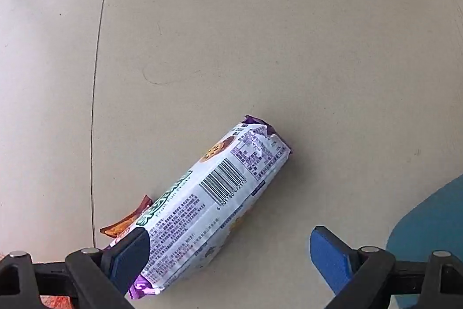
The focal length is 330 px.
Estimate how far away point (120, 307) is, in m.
0.065
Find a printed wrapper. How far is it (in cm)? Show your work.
Pixel: (188, 225)
Opposite edges: (174, 183), (225, 238)
Size in pixels = √((225 − 174)² + (238 − 183)²) = 75 px
Physical size ≈ 6.0 cm
Distance from the camera = focal length × physical size / size in pixels = 330 × 6.0 / 75 = 26.4 cm
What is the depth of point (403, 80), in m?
0.357
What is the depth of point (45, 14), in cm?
34.9
